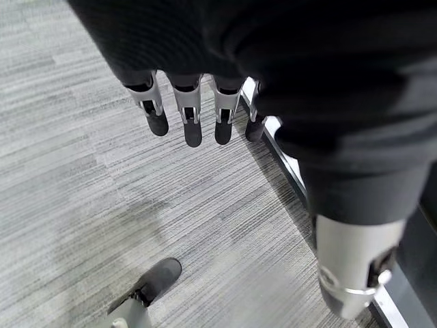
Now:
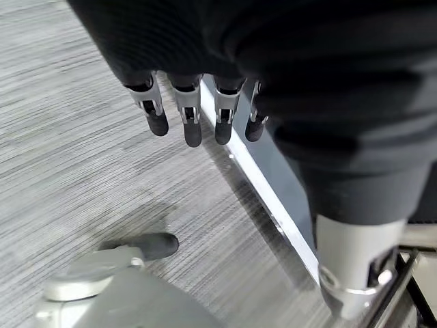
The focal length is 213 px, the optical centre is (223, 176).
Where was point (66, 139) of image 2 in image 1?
[176, 211]
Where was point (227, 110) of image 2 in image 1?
on the gripper
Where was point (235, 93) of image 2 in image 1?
on the gripper
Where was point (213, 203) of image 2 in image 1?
[299, 272]
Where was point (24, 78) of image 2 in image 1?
[143, 158]
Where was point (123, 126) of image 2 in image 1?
[221, 198]
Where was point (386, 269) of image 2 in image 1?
on the gripper
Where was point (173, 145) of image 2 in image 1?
[262, 213]
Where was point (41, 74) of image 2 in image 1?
[156, 153]
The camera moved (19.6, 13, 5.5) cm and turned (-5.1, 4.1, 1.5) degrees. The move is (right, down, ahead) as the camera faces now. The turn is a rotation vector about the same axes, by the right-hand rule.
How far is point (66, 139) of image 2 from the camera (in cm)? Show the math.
In image 1: (176, 211)
Lens distortion: small
Without the rotation = (176, 211) rotated by (5.1, -4.1, -1.5) degrees = (161, 194)
Parallax in x = 161 - 66 = 95 px
Pixels from centre = 161 - 223 = -62 px
Depth = (focal length * move right - pixels from centre * move ahead) / parallax = (213 * 19.6 - (-62) * 5.5) / 95 = (4174.8 - (-341)) / 95 = 4515.8 / 95 = 47.5 cm
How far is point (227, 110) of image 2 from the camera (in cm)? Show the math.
In image 1: it moves with the camera, so can't triangulate
Estimated depth ≈ 16.5 cm
